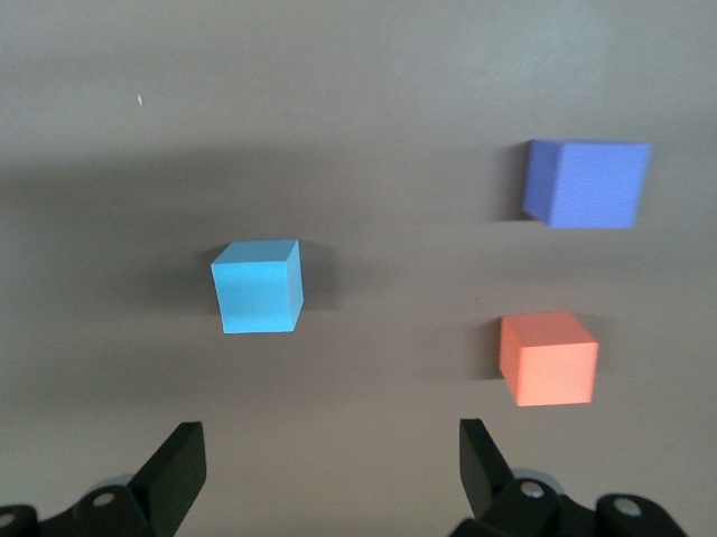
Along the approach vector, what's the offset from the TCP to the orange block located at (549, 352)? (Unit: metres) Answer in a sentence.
In the pointing direction, the distance still to close between the jaws and the orange block located at (549, 352) is 0.192 m.
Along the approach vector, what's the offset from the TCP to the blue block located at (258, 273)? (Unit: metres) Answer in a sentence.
In the pointing direction, the distance still to close between the jaws and the blue block located at (258, 273) is 0.177 m.
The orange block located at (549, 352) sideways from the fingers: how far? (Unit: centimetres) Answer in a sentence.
The side offset from the fingertips to the orange block located at (549, 352) works out to 16.9 cm right.
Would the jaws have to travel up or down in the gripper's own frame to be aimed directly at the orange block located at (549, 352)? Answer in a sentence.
In the tool frame, the vertical direction toward the orange block located at (549, 352) is down.
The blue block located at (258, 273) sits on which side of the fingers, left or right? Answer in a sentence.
The lateral correction needed for the blue block located at (258, 273) is to the left.
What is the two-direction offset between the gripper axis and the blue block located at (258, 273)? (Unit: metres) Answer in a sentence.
The in-plane displacement from the gripper axis to the blue block located at (258, 273) amounts to 0.067 m left and 0.037 m up.
